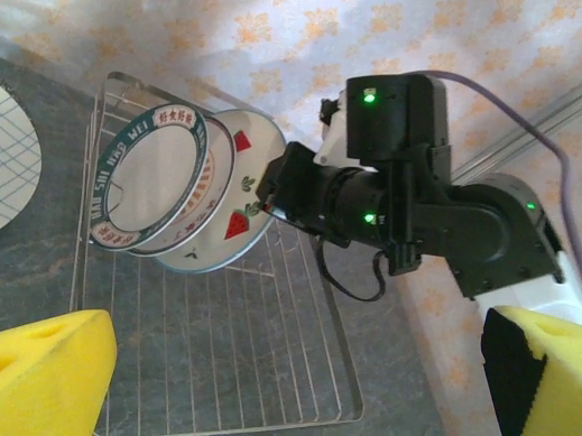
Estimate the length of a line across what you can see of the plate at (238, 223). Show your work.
Actual span ~ 19.4 cm
Opposite edges: (200, 273), (264, 116)
Apparent span = sqrt((264 - 200)**2 + (273 - 116)**2) = 170 px
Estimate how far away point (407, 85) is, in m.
0.30
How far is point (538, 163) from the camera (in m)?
0.83
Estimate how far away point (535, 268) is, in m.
0.26
